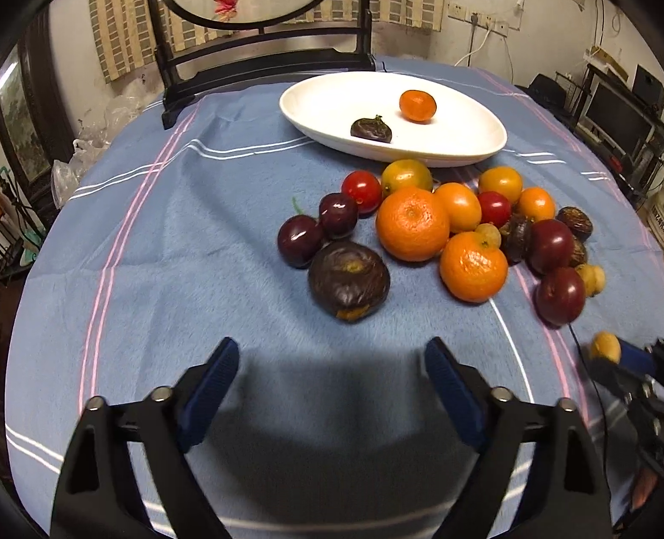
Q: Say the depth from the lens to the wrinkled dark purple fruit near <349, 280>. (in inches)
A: 4.9
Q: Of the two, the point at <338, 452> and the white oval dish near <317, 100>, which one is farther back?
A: white oval dish near <317, 100>
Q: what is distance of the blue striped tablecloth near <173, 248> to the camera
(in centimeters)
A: 16.2
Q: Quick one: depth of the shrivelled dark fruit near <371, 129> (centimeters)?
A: 20.3
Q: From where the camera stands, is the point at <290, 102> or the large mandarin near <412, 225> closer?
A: large mandarin near <412, 225>
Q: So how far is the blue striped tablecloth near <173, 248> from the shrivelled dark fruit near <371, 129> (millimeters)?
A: 188
